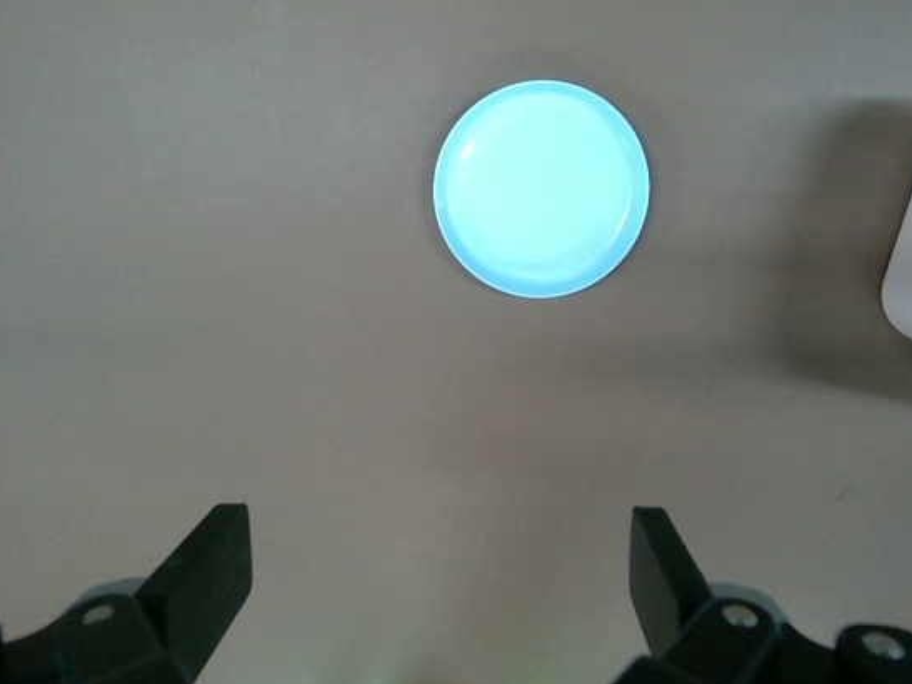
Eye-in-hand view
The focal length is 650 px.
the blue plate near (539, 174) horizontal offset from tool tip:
right by 6.1 cm
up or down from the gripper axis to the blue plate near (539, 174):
up
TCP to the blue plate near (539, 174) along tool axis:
41.6 cm
